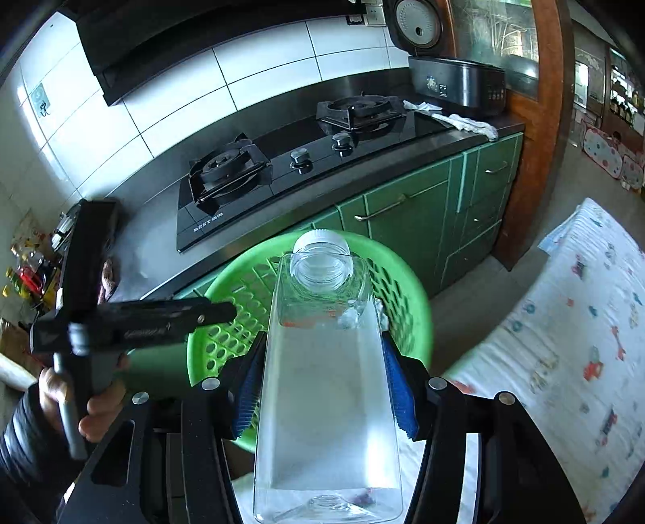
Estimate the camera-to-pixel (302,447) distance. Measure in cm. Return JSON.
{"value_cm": 7.0}
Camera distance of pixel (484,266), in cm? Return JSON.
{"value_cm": 106.2}
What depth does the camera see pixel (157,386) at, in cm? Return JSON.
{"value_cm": 58.6}
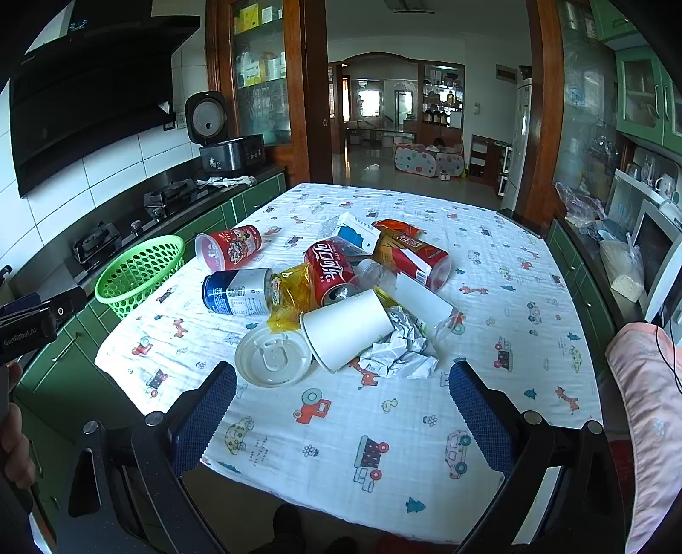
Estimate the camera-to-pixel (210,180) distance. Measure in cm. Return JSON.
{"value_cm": 109.6}
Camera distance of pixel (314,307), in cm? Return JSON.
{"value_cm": 33.2}
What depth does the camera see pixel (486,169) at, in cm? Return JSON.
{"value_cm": 343.7}
